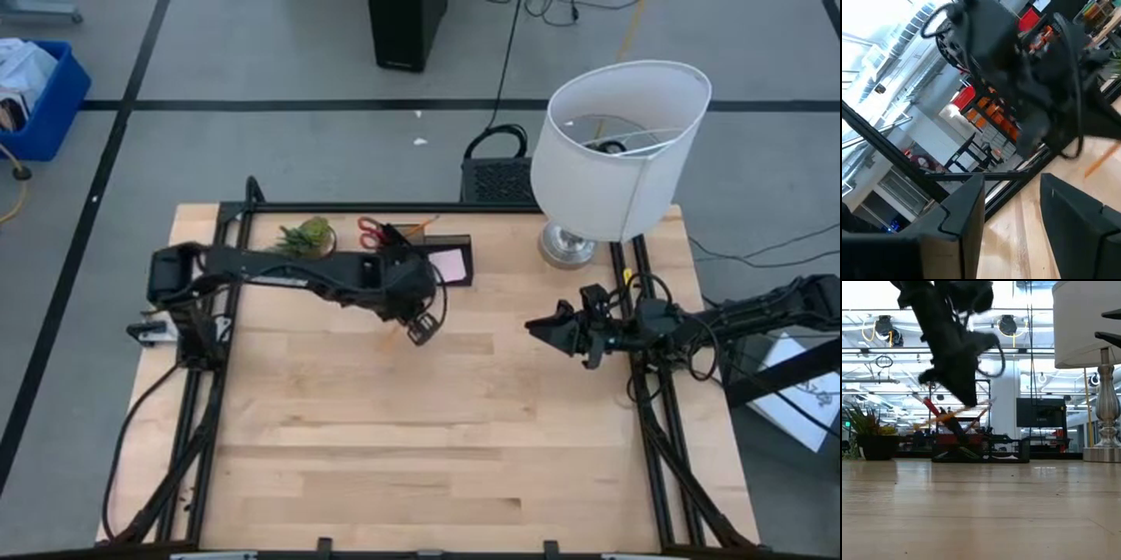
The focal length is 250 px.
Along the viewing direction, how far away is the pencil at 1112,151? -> 48.7 cm
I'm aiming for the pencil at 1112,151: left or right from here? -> Right
